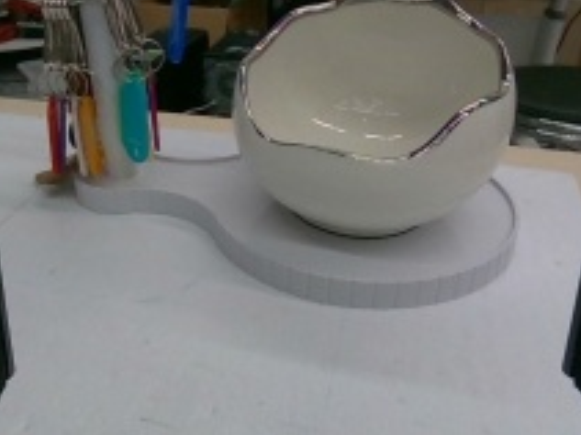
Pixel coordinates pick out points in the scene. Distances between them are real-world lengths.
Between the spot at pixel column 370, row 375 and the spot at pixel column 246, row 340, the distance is 5.3 centimeters.
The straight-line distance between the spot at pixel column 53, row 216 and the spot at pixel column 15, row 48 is 269.1 centimeters.
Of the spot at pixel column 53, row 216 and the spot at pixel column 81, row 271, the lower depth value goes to the spot at pixel column 81, row 271.
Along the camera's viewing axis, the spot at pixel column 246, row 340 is 25.5 centimeters out.
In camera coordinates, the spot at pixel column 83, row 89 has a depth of 32.8 centimeters.
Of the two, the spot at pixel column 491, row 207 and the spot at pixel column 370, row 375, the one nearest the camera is the spot at pixel column 370, row 375.
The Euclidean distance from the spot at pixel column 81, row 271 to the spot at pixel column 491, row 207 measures 22.1 centimeters.
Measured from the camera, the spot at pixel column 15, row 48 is 265.0 centimeters away.
